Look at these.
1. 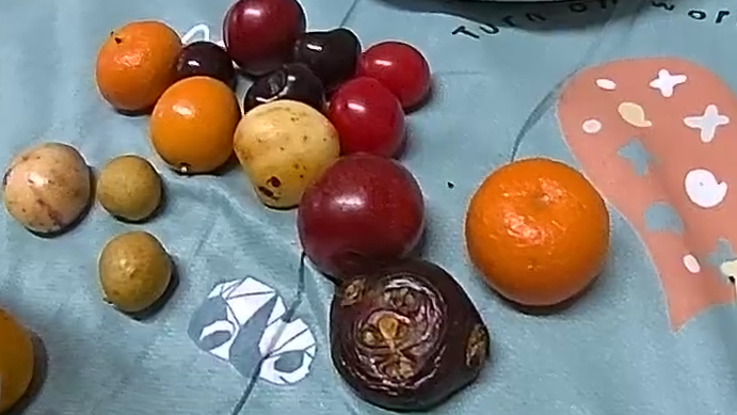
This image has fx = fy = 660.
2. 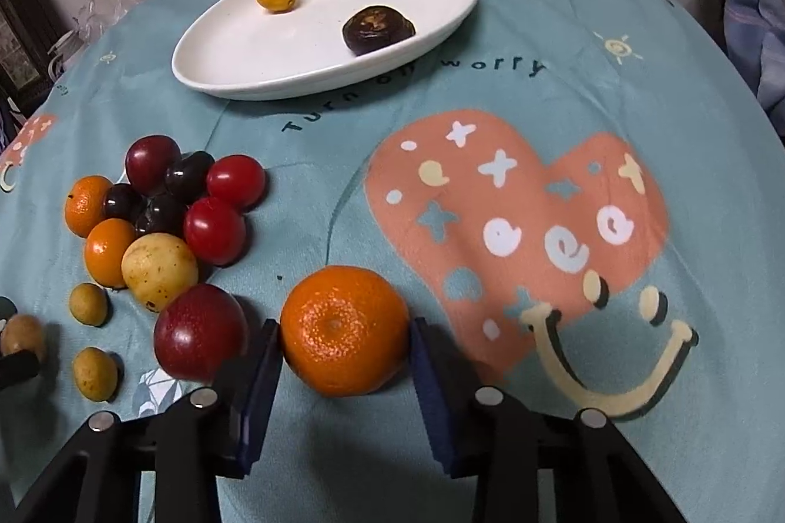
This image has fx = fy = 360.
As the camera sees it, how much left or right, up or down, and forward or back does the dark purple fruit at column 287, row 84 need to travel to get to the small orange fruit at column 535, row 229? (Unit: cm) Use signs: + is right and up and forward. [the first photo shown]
[8.7, -5.9, -5.5]
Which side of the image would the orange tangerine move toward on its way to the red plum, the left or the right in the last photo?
left
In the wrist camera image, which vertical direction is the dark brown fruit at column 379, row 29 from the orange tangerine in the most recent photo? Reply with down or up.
up
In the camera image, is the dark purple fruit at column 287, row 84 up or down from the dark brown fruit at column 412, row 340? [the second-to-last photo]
up
